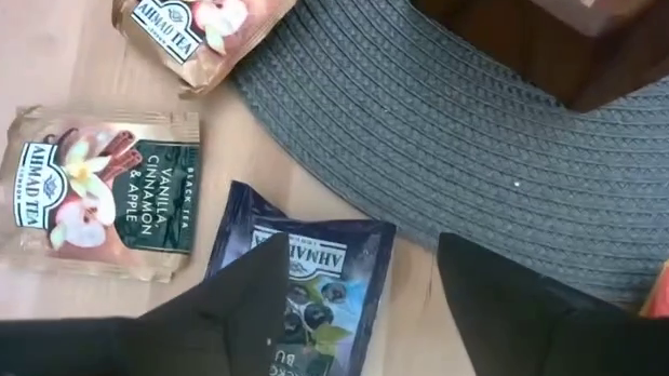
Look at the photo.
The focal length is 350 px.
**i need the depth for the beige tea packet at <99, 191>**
About 5.4 inches from the camera.

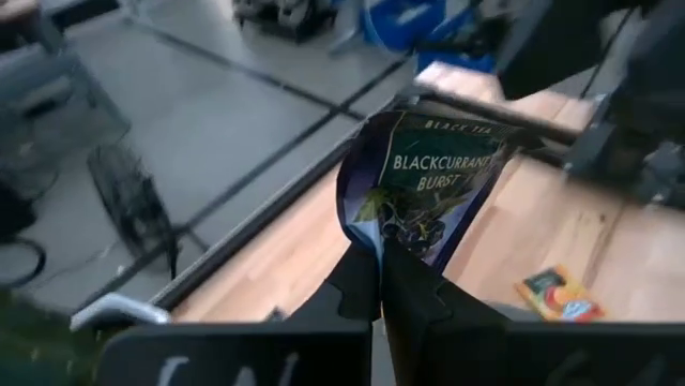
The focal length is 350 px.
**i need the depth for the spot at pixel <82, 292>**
About 60.7 inches from the camera.

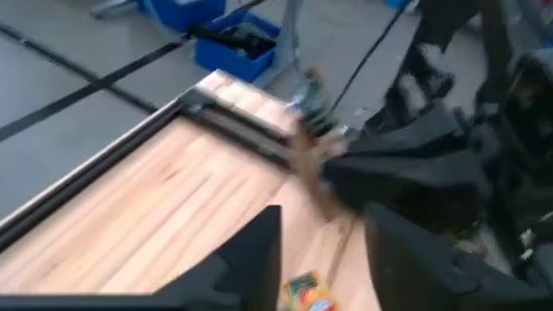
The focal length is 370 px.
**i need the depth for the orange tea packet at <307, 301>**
About 20.1 inches from the camera.

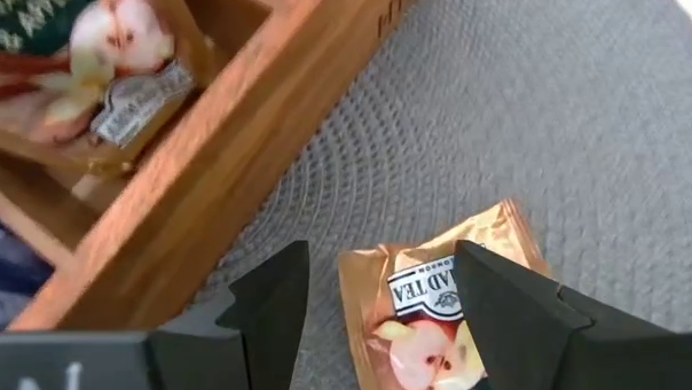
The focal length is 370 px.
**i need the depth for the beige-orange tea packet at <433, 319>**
About 4.3 inches from the camera.

